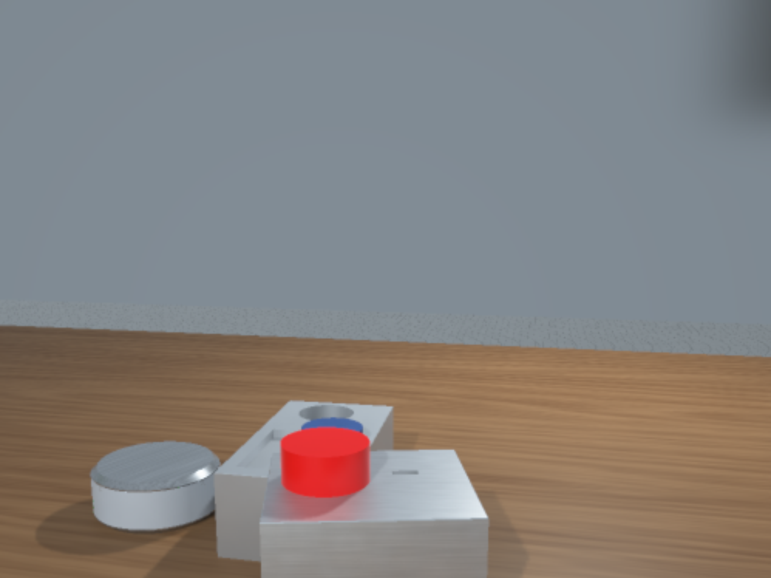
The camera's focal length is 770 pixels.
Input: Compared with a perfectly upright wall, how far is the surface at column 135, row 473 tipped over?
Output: 90°
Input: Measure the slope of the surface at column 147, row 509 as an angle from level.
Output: 90°
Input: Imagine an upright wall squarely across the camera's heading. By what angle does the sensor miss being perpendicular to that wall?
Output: 82°
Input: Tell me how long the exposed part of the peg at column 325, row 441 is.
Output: 1.9 centimetres
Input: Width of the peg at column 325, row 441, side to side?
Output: 4.3 centimetres
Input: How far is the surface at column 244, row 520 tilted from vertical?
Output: 0°
